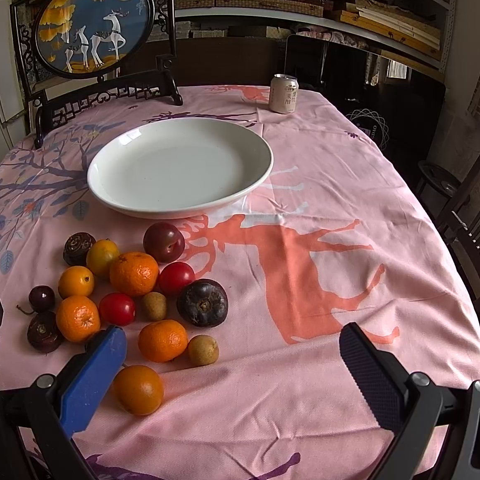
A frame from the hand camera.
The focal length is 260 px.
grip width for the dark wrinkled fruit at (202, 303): 4 cm
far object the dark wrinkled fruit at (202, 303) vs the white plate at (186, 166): the white plate
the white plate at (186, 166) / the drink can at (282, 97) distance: 32 cm
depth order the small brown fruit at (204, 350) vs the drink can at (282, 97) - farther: the drink can
